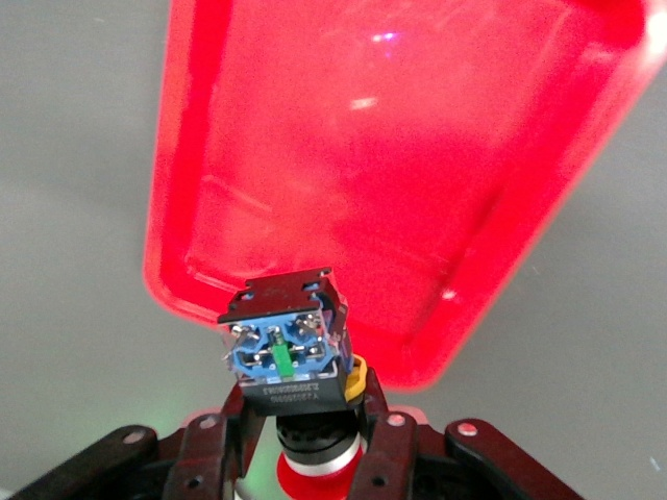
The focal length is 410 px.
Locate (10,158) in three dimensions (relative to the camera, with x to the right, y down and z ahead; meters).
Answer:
(-0.268, -0.079, 0.330)

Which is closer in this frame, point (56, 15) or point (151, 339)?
point (56, 15)

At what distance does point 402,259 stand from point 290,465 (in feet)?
0.71

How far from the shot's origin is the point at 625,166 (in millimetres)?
274

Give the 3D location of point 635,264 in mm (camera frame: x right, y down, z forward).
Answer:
(229, 7, 307)

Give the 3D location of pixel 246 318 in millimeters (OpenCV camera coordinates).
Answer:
(-25, 18, 113)

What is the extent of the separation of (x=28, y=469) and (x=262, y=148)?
60.7cm

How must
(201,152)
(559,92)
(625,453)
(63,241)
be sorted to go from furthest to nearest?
(625,453), (63,241), (201,152), (559,92)

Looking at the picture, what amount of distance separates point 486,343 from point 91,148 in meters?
0.37

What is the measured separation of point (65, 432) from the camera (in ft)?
1.70

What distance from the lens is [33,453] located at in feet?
1.80

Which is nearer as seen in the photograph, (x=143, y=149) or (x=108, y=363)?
(x=143, y=149)

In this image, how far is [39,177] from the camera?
33.5 centimetres

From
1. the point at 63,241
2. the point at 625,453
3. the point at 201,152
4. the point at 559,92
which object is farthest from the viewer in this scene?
the point at 625,453

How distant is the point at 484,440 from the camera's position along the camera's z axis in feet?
0.34

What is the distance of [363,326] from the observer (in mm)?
369

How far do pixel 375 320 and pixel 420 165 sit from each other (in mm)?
146

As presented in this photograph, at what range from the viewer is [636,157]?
27.0 cm

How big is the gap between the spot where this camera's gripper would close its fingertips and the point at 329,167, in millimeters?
185

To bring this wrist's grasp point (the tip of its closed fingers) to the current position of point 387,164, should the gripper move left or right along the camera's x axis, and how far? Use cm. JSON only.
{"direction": "right", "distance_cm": 4.7}

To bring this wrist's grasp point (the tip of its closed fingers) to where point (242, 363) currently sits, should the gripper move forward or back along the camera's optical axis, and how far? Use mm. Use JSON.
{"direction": "back", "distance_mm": 47}

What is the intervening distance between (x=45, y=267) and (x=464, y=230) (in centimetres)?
38.5

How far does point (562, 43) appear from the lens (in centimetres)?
24.1

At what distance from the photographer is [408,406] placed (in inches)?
16.22

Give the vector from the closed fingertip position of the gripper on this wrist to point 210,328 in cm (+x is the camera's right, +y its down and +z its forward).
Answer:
(-11.4, 1.1, 23.1)

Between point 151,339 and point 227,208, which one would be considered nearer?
point 227,208

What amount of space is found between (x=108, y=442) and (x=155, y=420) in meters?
0.43
